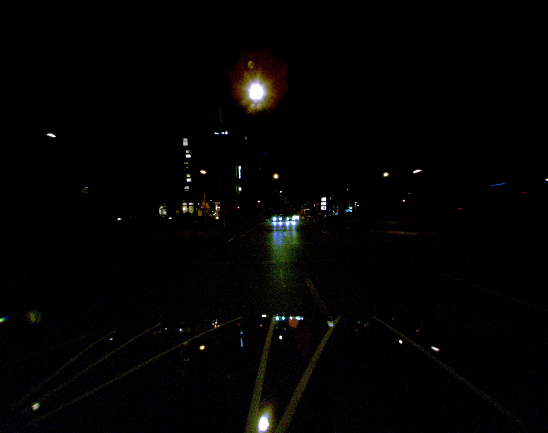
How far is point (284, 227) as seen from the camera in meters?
23.4

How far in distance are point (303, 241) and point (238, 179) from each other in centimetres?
3853

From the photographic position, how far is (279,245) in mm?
10679

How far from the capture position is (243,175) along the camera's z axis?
52.1 meters

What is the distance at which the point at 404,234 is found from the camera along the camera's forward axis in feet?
42.2

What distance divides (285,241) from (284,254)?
3.72 metres

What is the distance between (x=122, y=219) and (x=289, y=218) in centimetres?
3397

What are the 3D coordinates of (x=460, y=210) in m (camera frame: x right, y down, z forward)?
(36.31, -1.57, 37.74)

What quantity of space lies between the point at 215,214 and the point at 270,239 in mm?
31466

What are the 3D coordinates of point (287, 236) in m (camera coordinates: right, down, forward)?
(0.94, 1.37, 14.74)

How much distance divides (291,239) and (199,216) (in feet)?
111

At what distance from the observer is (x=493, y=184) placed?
6.44 metres

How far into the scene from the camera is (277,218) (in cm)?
4995

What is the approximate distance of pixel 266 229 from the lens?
2199 cm

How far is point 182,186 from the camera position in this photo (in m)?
45.9

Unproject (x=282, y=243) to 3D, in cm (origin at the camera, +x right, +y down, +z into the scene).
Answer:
(47, 145, 1149)

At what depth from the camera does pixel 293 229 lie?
20362mm
